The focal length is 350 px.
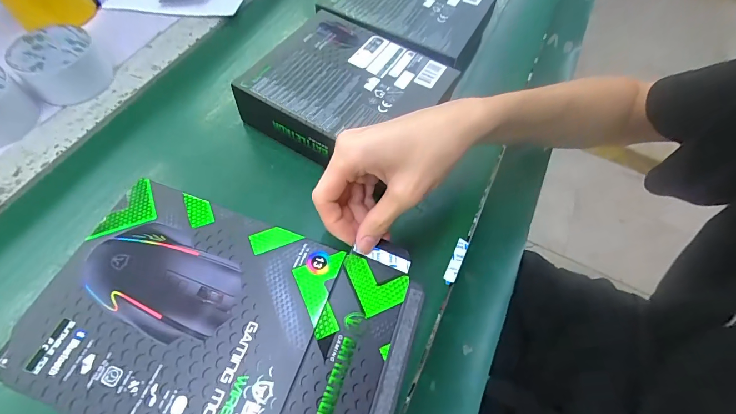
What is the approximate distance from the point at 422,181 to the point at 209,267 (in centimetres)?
16.3

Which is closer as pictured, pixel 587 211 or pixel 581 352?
pixel 581 352

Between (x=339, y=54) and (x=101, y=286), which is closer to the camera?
(x=101, y=286)

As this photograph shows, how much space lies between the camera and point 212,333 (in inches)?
9.03

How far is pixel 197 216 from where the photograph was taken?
0.27 metres

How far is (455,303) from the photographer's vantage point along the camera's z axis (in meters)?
0.31

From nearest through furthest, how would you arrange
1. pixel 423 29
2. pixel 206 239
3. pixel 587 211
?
pixel 206 239
pixel 423 29
pixel 587 211

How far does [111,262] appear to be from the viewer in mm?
242

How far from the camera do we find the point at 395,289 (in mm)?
266

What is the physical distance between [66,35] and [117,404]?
389mm

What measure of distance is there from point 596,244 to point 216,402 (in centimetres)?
141.5

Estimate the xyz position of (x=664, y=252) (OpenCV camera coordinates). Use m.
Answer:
(0.996, 0.154, 1.227)

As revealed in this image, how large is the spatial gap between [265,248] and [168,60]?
29.8cm

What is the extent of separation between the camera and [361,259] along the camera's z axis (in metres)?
0.27

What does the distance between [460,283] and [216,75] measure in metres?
0.35

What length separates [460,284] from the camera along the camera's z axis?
12.68 inches

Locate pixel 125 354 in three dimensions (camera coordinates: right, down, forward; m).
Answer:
(-0.152, 0.092, 0.217)

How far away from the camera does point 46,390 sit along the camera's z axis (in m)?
0.20

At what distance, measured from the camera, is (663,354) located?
12.98 inches

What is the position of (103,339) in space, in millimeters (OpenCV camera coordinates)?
(-167, 84, 220)

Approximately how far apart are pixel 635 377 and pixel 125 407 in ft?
1.40

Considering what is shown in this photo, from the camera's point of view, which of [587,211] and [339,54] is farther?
[587,211]

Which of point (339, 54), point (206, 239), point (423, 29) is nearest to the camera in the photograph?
point (206, 239)
